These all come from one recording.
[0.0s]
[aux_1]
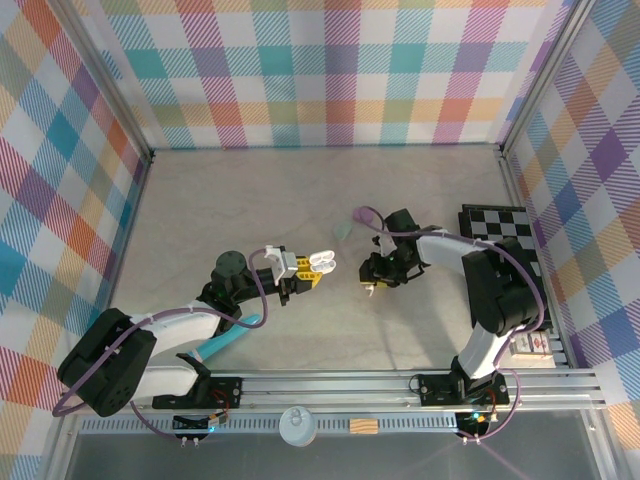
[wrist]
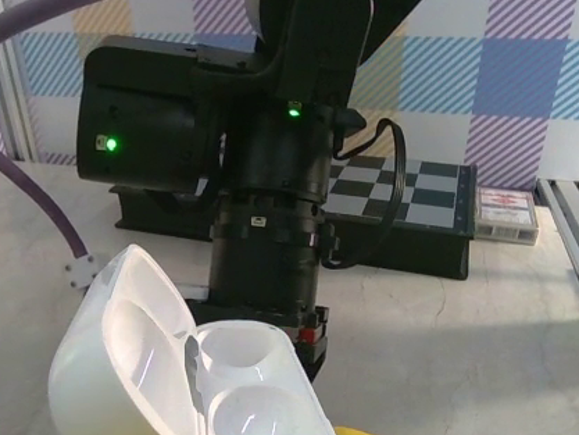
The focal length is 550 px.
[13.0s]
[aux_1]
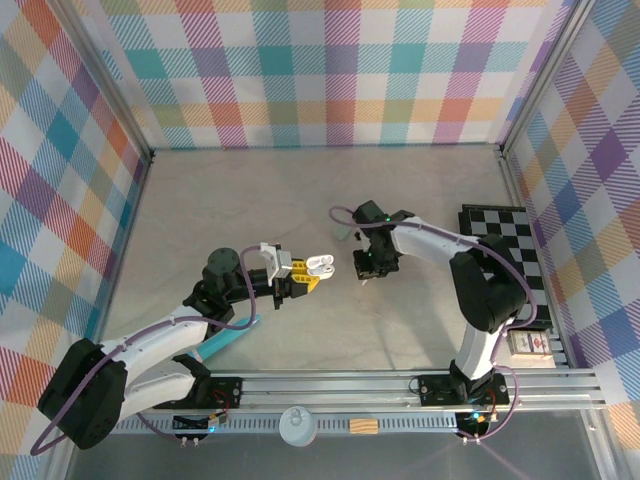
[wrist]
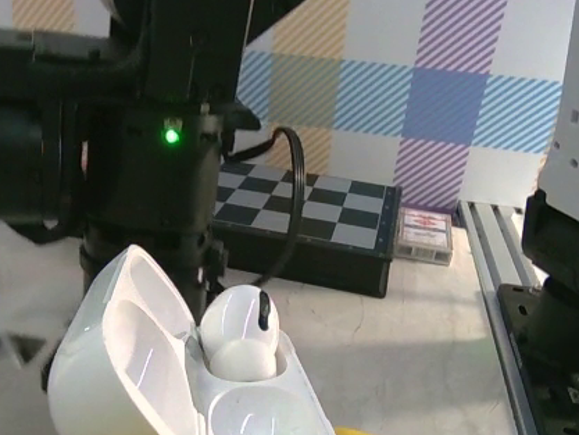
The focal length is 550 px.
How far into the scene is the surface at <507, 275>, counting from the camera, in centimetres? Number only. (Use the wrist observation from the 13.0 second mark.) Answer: 57.2
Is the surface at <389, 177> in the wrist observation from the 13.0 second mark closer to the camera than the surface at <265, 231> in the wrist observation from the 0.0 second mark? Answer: no
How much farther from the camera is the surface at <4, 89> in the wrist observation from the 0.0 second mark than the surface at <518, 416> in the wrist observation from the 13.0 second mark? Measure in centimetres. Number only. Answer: 38.3
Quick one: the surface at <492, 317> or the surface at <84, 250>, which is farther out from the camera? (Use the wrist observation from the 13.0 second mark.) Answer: surface at <492, 317>
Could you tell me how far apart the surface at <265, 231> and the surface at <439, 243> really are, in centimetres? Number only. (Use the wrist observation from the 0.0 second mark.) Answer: 25.7
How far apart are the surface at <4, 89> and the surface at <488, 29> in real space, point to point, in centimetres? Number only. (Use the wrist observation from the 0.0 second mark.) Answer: 64.6
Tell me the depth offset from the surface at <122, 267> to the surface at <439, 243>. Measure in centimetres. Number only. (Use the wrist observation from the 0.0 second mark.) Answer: 38.9
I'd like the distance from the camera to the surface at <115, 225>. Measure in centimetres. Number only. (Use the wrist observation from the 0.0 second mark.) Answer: 57.2
